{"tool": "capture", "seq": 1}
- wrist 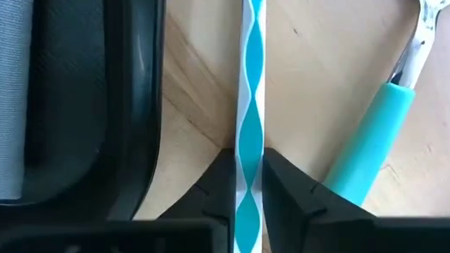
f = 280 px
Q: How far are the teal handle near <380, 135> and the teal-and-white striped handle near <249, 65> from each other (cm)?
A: Approx. 5.3cm.
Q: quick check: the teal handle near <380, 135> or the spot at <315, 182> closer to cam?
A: The spot at <315, 182>.
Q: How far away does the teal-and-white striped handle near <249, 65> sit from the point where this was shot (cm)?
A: Approx. 8.6cm.
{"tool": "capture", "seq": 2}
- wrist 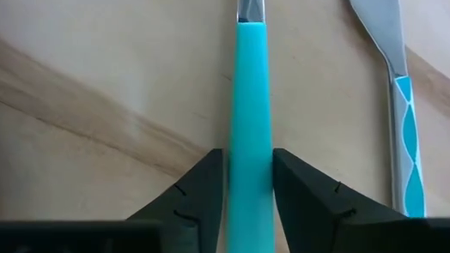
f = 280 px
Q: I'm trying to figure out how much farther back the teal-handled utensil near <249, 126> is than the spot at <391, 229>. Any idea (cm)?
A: Approx. 6.1cm.
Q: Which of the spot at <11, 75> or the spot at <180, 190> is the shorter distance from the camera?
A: The spot at <180, 190>.
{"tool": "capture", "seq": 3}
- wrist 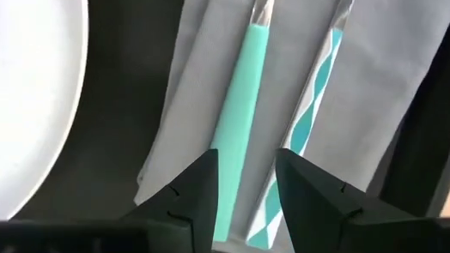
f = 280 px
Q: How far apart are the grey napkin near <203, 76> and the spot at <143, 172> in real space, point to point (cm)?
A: Approx. 6.0cm.
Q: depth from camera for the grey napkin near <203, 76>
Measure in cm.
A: Approx. 13.7cm.
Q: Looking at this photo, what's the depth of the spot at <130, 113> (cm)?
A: Approx. 14.8cm.
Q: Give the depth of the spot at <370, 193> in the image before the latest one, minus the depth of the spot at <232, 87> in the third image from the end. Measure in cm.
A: 2.9cm.
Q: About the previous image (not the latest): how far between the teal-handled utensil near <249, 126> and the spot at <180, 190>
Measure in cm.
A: Approx. 3.9cm.
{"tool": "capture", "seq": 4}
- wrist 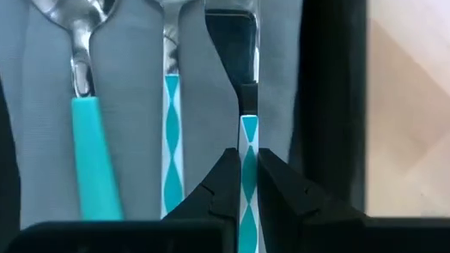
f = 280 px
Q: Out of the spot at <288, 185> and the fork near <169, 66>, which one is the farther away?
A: The fork near <169, 66>.
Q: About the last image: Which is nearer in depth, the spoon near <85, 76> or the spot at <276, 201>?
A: The spot at <276, 201>.
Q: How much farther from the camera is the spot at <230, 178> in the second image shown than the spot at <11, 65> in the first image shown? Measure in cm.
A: 2.5cm.
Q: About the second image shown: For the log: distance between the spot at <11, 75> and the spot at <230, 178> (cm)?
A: Approx. 8.5cm.
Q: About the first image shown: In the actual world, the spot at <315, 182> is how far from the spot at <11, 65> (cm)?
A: Approx. 9.5cm.
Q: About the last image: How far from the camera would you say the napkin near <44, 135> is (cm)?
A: Approx. 12.5cm.
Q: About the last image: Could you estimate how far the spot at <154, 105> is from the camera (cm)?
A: Approx. 12.5cm.
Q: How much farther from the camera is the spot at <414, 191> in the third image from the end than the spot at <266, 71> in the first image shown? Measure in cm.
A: 2.2cm.
